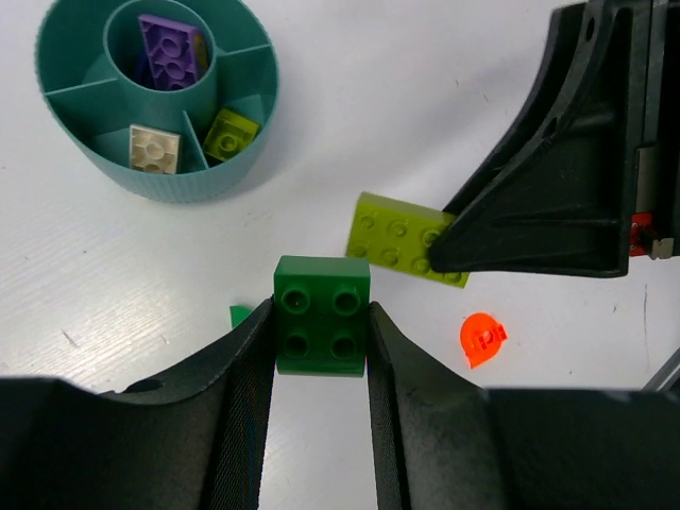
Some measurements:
What is the depth value of the surface at x=596, y=47? 134 mm
What is the depth value of the surface at x=220, y=57? 277 mm
What is the depth value of the surface at x=403, y=448? 63 mm
What is the depth value of the surface at x=361, y=148? 402 mm
What is the depth value of the surface at x=252, y=286? 357 mm
What is the depth value of the surface at x=318, y=461? 353 mm
dist the surface at x=403, y=448 to the surface at x=361, y=148? 366 mm
